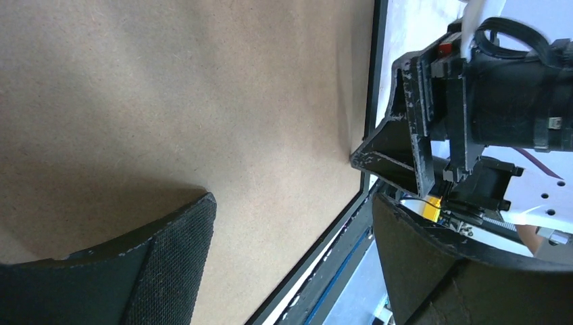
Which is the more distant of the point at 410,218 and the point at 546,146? The point at 546,146, I'd say.
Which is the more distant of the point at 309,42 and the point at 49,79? The point at 309,42, I'd say.
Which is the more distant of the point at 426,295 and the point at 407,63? The point at 407,63, I'd say.
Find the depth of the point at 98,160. The camera is 10.6 centimetres from the point at 98,160.
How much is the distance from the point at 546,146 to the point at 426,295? It's about 14.1 centimetres.
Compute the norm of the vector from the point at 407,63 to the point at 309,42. Looks like 6.1 centimetres.
